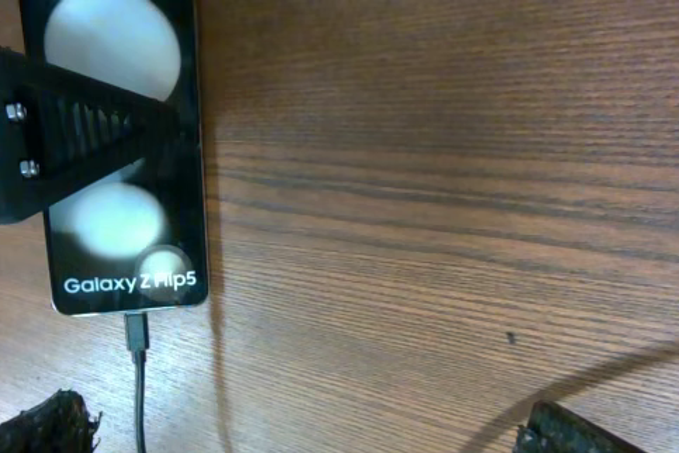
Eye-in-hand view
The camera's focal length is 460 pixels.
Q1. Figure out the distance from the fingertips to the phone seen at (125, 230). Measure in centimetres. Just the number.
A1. 16.9

